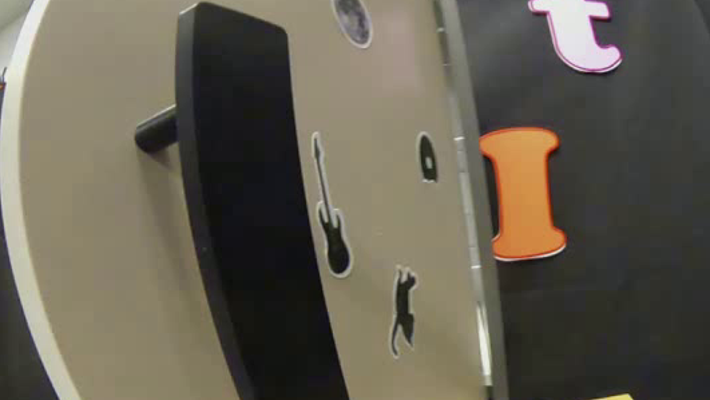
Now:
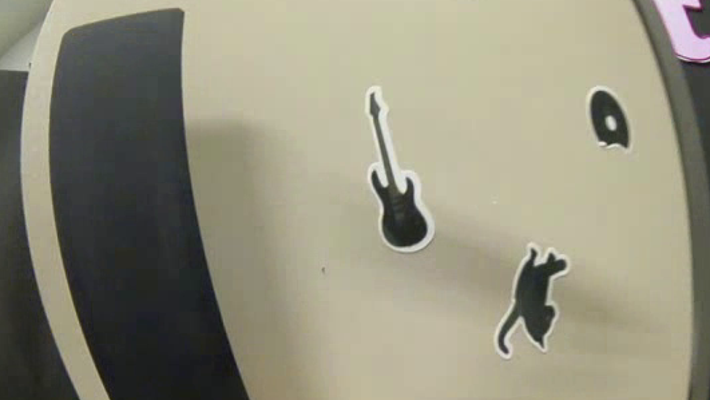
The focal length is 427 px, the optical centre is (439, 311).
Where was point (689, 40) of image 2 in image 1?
[589, 51]
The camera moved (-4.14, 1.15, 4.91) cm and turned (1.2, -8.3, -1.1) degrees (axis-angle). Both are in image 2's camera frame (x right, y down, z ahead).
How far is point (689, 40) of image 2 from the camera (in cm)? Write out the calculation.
Same point in image 1: (589, 51)
Lens distortion: too large to triangulate
Estimated depth: about 35.4 cm
